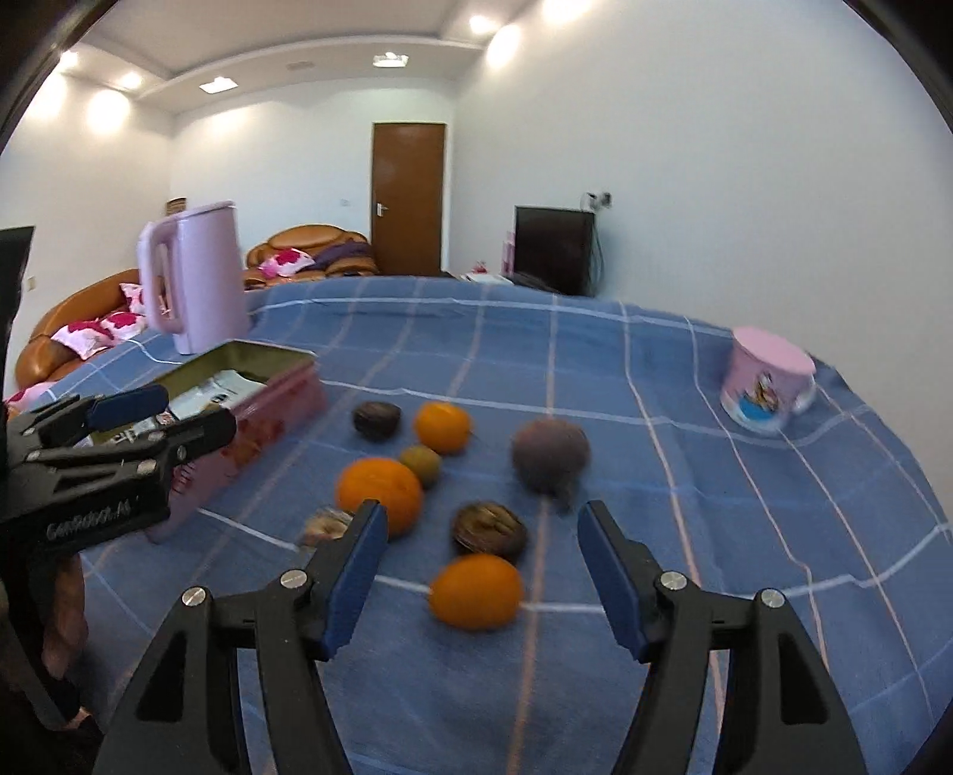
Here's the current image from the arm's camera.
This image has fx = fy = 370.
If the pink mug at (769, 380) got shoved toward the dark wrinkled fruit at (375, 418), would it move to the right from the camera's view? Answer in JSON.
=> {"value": "no"}
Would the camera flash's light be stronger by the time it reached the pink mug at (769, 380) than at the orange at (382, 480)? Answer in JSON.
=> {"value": "no"}
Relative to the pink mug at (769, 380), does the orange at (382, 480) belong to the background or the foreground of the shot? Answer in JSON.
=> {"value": "the foreground"}
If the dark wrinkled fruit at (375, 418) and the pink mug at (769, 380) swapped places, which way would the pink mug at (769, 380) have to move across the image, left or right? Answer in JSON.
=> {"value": "left"}
